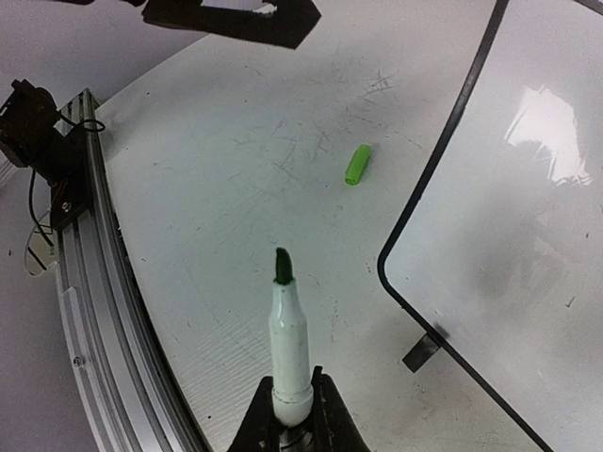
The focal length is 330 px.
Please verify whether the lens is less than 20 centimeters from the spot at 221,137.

no

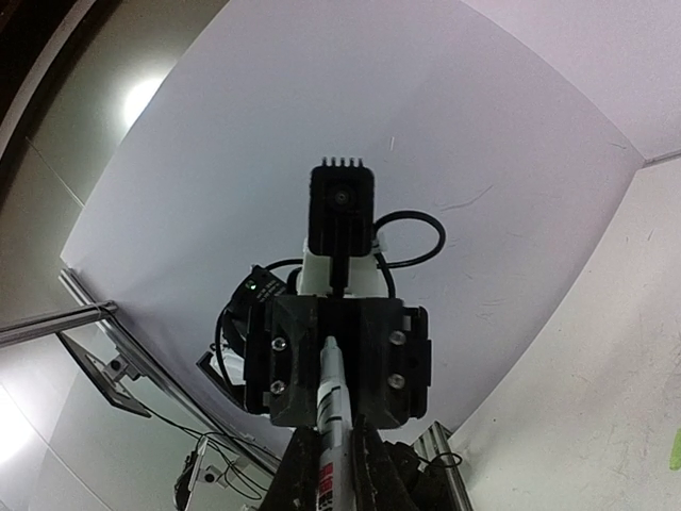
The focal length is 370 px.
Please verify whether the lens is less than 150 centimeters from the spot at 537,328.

yes

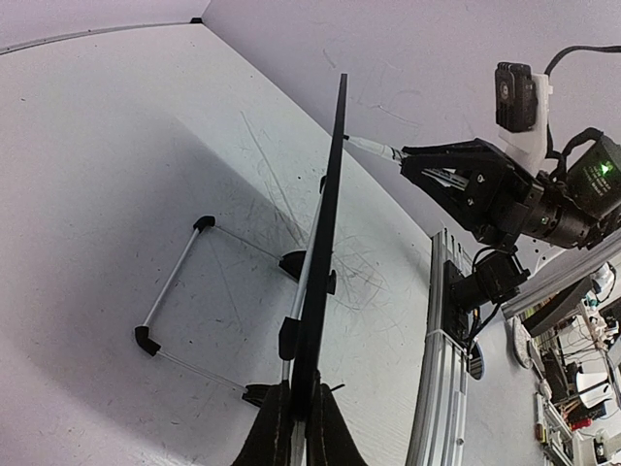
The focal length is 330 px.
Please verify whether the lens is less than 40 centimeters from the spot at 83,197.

yes

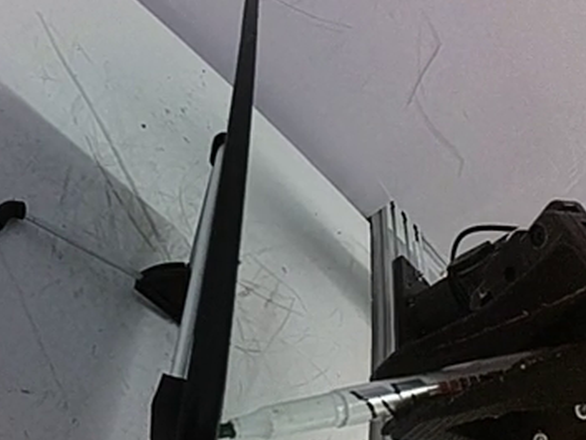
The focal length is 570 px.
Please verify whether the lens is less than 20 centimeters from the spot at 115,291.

no

